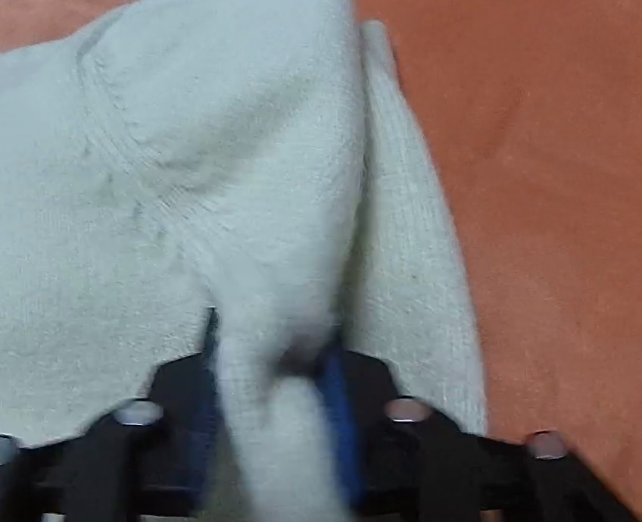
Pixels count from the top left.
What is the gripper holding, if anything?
It is pinching a fold of pale knitted fabric between its jaws.

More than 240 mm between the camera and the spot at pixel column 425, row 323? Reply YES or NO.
NO

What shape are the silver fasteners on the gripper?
Round

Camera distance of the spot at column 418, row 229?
~135 mm

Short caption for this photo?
Gripper grasping a pale knitted garment

